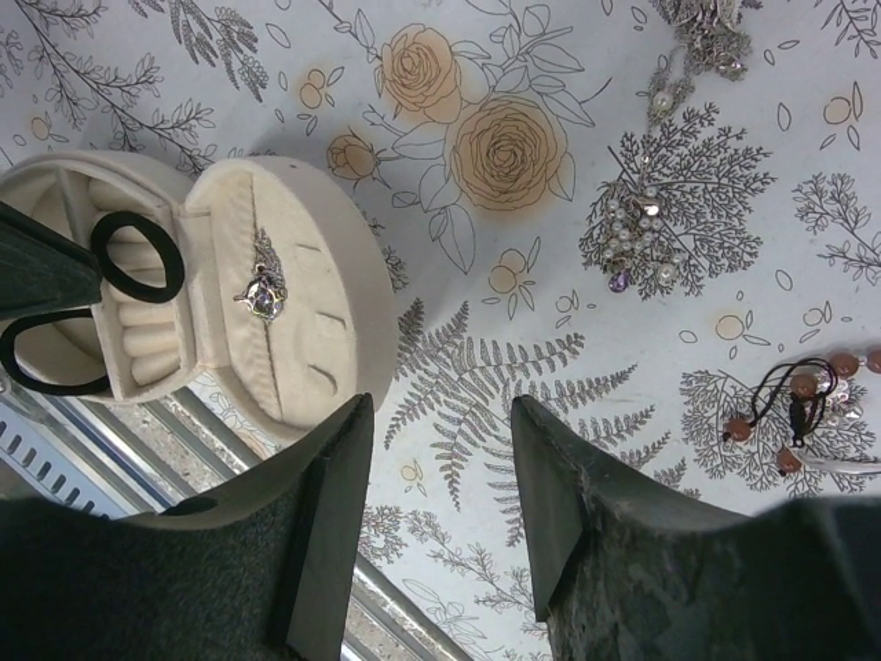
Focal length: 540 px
1. What distance separates the cream round jewelry box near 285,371 from the camera in centimeters? No need to be exact. Just the number.
20
2. Distance from the jaw tips to the reddish bead near 845,364 along the approach axis in centimeters? No need to be exact. Just the number.
3
3. How far apart sideways are the gripper tips and the reddish bead near 845,364, and in what direction in centimeters? No need to be exact. Just the number. Count right as positive.
13
4. I need to line up with the cream round jewelry box. How far sideways in centimeters? No need to be exact. Just the number. Count right as positive.
-6
